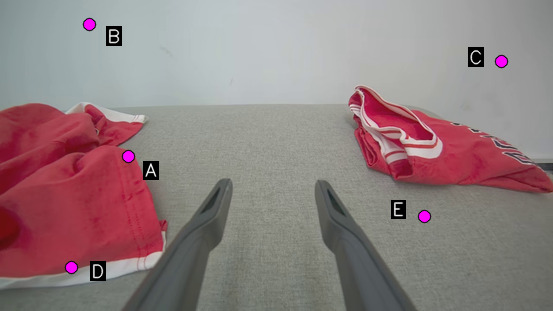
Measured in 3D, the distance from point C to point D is 0.909 metres.
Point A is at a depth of 0.191 metres.
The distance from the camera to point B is 0.496 metres.
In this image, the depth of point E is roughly 0.188 metres.
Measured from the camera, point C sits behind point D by 0.403 metres.
